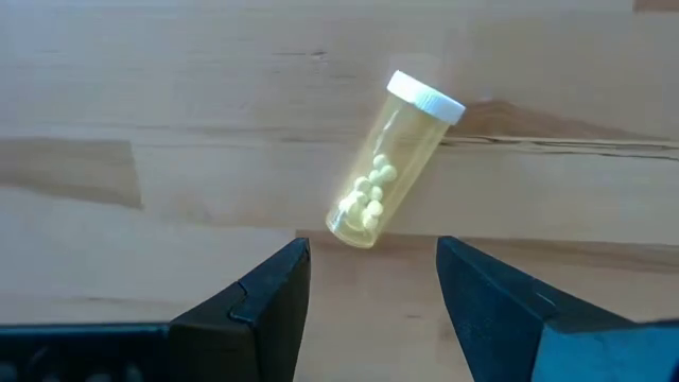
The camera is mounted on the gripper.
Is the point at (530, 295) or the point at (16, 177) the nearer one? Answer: point at (530, 295)
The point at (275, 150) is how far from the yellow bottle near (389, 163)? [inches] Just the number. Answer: 1.8
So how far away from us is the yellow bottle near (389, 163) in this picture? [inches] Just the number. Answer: 5.5
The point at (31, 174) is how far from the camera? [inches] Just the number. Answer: 6.0
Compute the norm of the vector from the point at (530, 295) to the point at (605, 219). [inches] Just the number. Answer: 4.1
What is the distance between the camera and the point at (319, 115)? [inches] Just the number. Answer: 5.3
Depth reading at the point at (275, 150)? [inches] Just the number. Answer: 5.5
